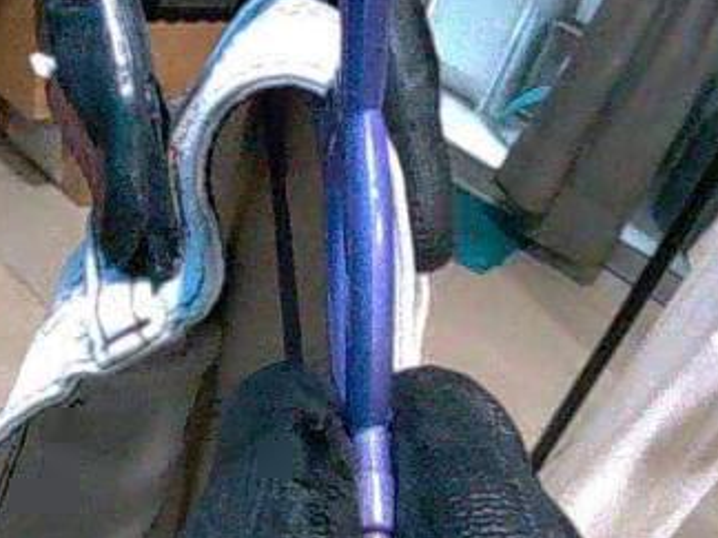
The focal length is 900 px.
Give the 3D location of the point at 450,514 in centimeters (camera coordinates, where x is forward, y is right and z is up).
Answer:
(6.9, 0.7, -1.9)

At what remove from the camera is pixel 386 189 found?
10.0 cm

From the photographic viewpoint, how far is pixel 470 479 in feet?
0.236

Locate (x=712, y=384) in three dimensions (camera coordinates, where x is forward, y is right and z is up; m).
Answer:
(0.863, 0.331, -0.110)

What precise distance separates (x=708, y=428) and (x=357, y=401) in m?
0.860

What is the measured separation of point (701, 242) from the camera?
102.0 centimetres

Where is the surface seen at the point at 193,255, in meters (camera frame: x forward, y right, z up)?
(0.150, -0.028, 0.002)

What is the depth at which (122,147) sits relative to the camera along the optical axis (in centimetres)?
15.4

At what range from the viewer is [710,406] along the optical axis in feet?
2.838

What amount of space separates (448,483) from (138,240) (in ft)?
0.303

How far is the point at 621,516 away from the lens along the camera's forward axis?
95.1 centimetres

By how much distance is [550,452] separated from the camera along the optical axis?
108.6cm

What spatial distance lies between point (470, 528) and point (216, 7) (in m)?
0.151

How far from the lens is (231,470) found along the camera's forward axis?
0.240 feet

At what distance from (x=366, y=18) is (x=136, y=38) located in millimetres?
80

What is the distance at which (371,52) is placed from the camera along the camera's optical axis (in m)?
0.100
